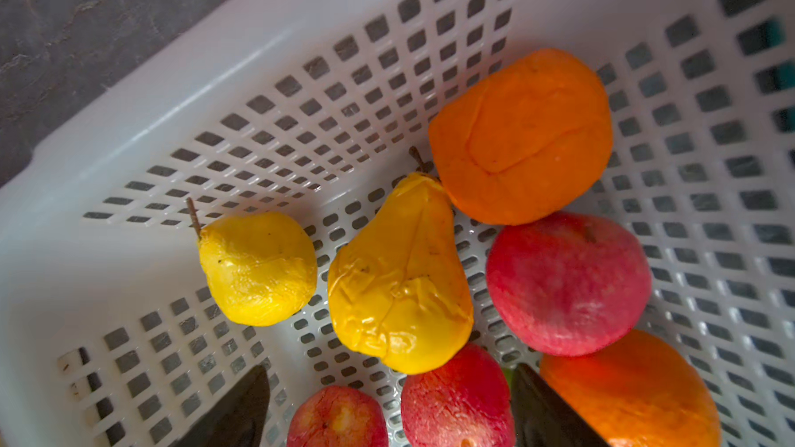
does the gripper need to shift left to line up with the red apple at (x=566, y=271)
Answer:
No.
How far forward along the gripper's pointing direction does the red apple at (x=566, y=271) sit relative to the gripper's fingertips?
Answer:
About 1.0 in.
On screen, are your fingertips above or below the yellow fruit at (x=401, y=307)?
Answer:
Below.
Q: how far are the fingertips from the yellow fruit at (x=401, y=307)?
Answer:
About 1.1 in.
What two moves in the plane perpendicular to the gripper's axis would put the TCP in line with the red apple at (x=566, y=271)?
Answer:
Right 2.6 in, up 0.9 in.
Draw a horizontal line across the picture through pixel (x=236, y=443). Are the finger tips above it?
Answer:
Yes.
